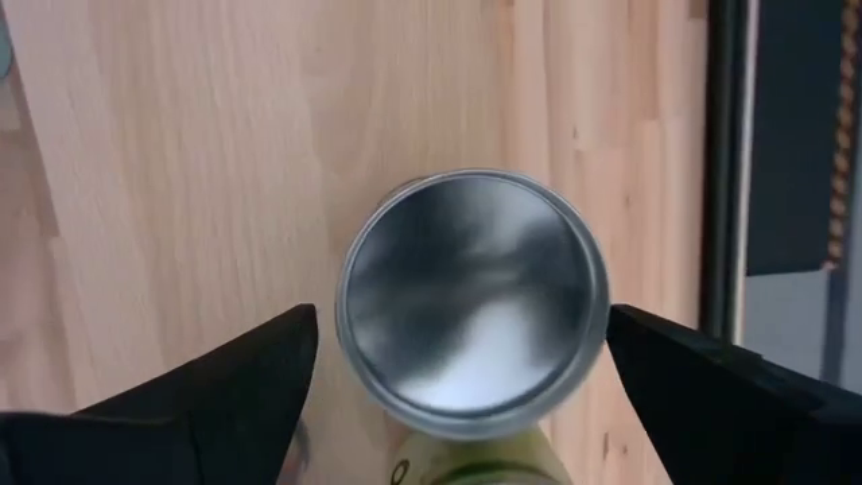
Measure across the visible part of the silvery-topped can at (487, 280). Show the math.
Actual span ≈ 7.2 cm
Edges: (397, 416), (548, 190)
Apparent span = sqrt((548 - 397)^2 + (416 - 190)^2) = 272 px
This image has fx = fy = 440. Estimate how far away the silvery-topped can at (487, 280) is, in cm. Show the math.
Distance = focal length * actual span / apparent span = 440 * 7.2 / 272 = 11.6 cm
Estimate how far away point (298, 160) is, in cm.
20.0
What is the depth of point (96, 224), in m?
0.196
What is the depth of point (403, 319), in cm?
11.9
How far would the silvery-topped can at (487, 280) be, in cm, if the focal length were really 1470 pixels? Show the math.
Distance = focal length * actual span / apparent span = 1470 * 7.2 / 272 = 38.9 cm
